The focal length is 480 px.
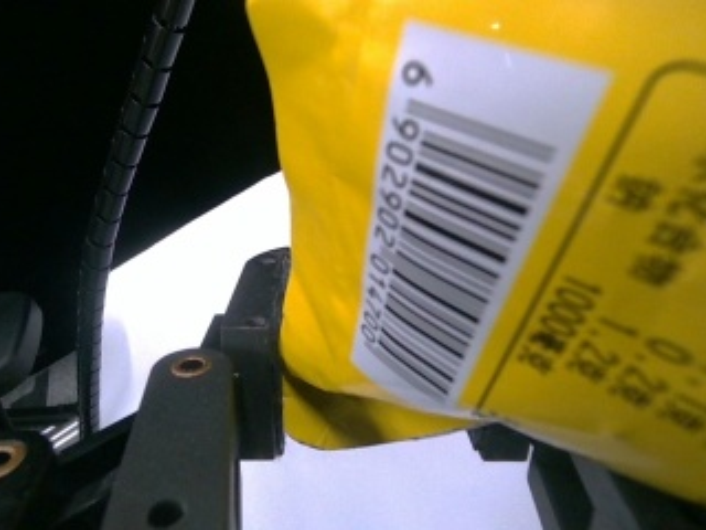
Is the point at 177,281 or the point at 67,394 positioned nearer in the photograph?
the point at 177,281

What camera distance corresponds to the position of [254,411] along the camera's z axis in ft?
0.28

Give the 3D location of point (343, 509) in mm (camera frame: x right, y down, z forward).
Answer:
(-4, 106, 207)

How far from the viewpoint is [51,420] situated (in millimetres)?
1208

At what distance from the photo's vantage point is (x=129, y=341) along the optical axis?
0.33 metres

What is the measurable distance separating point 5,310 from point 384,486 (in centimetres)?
25.7

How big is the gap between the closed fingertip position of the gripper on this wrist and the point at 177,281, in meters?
0.28

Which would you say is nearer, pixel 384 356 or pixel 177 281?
pixel 384 356

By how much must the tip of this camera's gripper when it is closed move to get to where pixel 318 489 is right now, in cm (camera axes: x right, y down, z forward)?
(-1.8, 9.5, 10.4)

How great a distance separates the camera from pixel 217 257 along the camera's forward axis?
0.36 metres

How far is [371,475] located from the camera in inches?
8.39

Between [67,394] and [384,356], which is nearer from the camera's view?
[384,356]

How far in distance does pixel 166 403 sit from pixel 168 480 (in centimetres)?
1.4

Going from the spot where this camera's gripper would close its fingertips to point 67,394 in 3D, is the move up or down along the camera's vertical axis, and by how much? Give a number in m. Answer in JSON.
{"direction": "down", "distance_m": 0.347}

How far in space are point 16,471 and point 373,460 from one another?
0.589 feet

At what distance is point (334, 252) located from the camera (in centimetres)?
6.2

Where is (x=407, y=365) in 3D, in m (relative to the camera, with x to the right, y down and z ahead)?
(0.007, 0.013, 0.061)

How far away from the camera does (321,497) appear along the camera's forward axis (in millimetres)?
213

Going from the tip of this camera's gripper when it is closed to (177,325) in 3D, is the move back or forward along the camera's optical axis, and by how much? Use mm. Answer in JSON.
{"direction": "forward", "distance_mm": 209}

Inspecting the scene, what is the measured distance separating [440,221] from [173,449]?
0.04 metres

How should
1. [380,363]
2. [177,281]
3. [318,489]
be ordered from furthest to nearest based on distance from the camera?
[177,281]
[318,489]
[380,363]

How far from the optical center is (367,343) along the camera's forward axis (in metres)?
0.06

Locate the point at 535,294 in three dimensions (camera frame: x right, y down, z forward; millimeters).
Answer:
(18, 3, 48)

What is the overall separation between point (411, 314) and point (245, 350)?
0.122ft

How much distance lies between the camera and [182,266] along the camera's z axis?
36.4 centimetres

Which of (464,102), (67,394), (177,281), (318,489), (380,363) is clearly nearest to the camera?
(464,102)

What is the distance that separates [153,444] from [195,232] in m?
0.35
